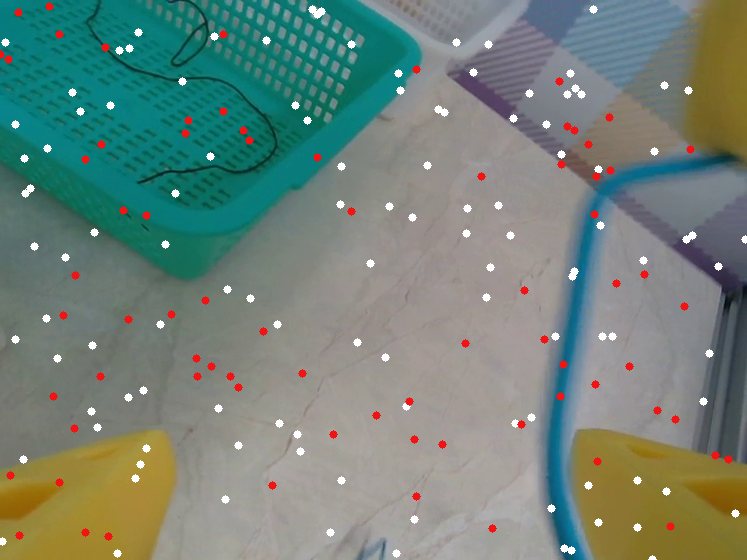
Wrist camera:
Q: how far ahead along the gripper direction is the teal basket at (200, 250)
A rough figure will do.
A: 16cm
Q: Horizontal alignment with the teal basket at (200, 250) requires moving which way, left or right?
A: Left
